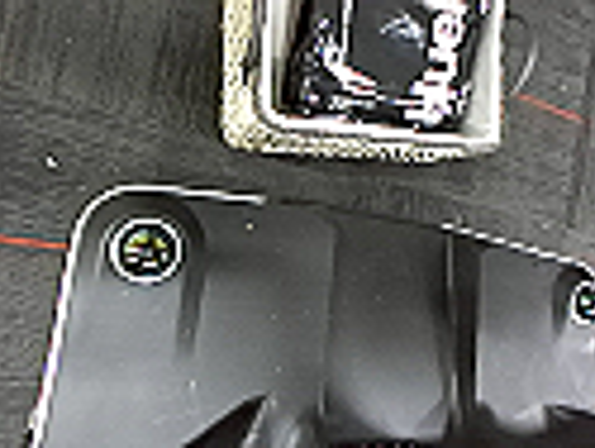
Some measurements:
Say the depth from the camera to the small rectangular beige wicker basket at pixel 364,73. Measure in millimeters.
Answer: Looks like 578 mm.
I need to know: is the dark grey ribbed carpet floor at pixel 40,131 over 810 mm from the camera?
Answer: No.
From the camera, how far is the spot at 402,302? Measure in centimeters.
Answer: About 49.4 cm from the camera.
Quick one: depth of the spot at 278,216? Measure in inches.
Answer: I'd estimate 16.4 in.
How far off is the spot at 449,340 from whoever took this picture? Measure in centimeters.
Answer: Roughly 50.3 cm from the viewpoint.
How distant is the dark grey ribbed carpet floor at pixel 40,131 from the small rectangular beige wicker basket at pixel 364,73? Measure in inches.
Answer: Approximately 16.9 in.
